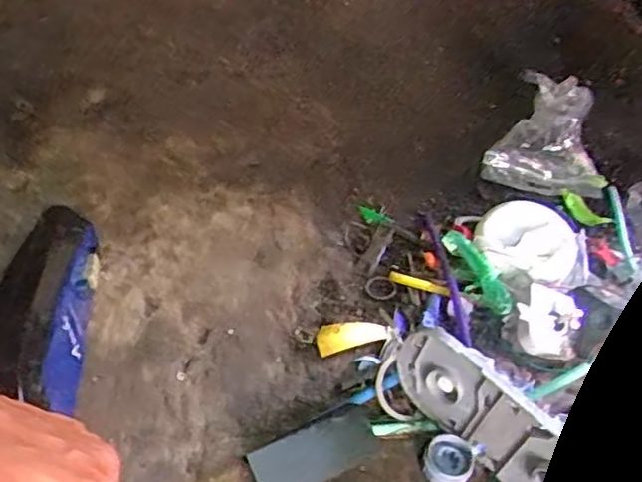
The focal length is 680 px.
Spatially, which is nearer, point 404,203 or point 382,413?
point 382,413

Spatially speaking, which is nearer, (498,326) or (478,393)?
(478,393)

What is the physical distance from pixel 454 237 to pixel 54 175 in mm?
420

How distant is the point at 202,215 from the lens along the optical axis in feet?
2.25

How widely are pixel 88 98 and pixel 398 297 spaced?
17.86 inches

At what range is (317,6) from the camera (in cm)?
98.1

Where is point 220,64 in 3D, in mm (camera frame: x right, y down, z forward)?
(-134, -236, 902)

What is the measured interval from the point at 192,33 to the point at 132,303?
49.1 cm

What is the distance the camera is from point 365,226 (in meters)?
0.69

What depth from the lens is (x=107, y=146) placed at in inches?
29.56

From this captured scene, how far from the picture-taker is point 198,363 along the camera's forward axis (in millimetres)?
567

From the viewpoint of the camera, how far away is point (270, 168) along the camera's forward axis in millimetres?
751

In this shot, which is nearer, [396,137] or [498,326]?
[498,326]

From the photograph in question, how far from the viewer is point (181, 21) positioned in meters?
0.98

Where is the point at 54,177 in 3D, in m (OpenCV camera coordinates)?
(-0.281, -0.067, 0.713)

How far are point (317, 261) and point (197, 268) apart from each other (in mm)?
114

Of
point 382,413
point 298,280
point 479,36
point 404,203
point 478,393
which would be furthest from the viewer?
point 479,36

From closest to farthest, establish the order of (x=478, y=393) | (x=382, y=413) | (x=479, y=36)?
(x=478, y=393) < (x=382, y=413) < (x=479, y=36)

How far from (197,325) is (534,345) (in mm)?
284

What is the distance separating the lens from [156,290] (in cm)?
62.0

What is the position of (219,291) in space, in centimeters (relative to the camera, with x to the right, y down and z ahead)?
(-9.3, 4.6, 62.1)

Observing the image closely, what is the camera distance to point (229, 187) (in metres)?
0.73

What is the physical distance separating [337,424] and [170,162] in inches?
14.54
